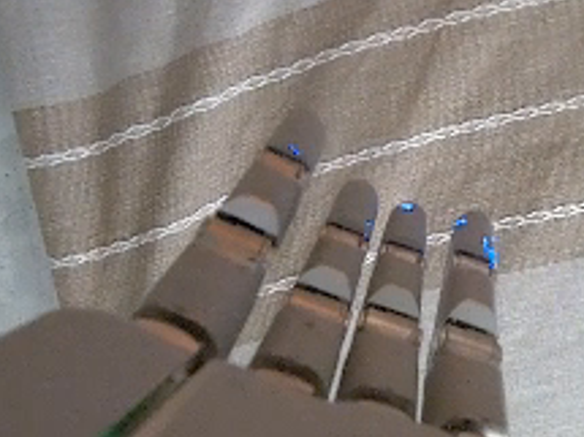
Q1. Next, the distance between the spot at (221, 17) and the spot at (199, 25). (in inches) Write numbers in words.
A1. one inch

Q2. What is the depth value of the spot at (172, 234) in inches? Write numbers in words.
A2. thirty inches

Q3. Give me the range from the camera to the spot at (164, 4). (in inches) Write numbers in words.
A3. twenty-eight inches

Q4. What's the distance from my viewpoint to the spot at (520, 66) in inches? Write numbers in words.
A4. twenty-five inches

Q5. Depth reading at the spot at (579, 240) in inches? Write numbers in words.
A5. twenty-five inches

